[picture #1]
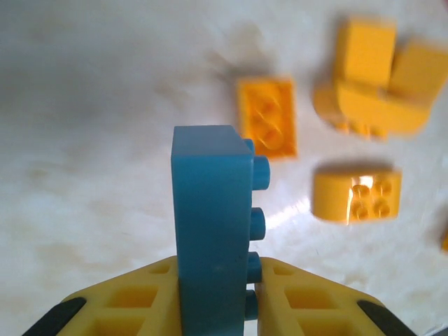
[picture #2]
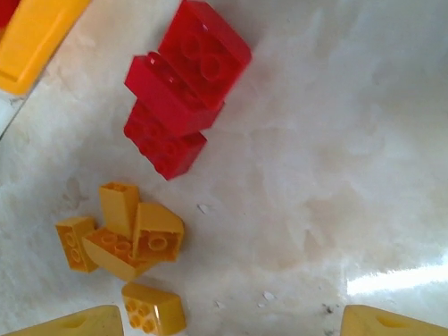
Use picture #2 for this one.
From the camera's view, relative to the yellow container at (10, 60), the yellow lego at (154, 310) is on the right.
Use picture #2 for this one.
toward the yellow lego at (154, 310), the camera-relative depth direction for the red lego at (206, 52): farther
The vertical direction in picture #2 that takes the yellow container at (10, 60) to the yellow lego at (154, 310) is down.
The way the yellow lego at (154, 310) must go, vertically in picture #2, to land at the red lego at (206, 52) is up.
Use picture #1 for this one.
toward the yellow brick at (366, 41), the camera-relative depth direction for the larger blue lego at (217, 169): farther
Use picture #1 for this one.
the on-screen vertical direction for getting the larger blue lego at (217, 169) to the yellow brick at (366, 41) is up
